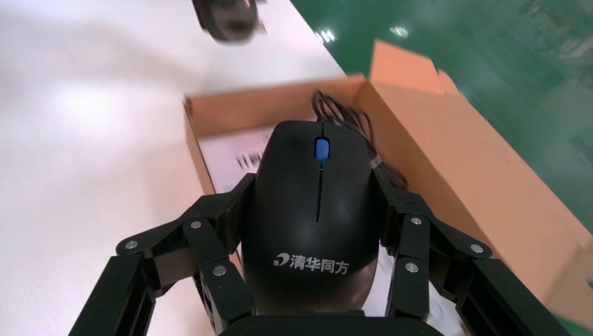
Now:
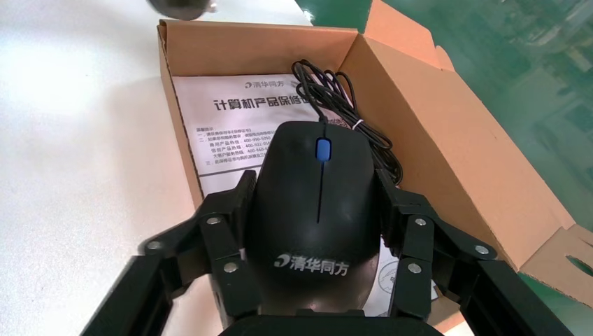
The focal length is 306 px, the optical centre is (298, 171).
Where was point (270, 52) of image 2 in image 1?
[285, 106]
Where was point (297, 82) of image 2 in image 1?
hidden
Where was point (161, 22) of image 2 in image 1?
[187, 98]
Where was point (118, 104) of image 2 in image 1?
[151, 167]
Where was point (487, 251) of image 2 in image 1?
on the gripper
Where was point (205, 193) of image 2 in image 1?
hidden
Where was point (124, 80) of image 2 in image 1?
[156, 143]
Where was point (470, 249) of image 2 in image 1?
on the gripper
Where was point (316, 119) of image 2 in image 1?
hidden
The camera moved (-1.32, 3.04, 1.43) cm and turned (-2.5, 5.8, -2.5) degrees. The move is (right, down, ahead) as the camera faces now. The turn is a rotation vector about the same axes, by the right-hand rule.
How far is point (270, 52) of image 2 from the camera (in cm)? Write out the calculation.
Same point in image 1: (285, 106)
Lens distortion: small
With the camera's turn undone = (285, 106) rotated by (2.5, -5.8, 2.5) degrees = (257, 90)
Shift in y = 90 − 52 = 38 px
Pixels from centre = 90 − 171 = -81 px
Depth = (focal length × move down − pixels from centre × move ahead) / shift = (306 × 3.04 − (-81) × 1.43) / 38 = (930.24 − (-115.83)) / 38 = 1046.07 / 38 = 27.5 cm
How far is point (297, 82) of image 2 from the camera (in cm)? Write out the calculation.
Same point in image 1: hidden, so can't triangulate
Depth by eye ≈ 30.4 cm
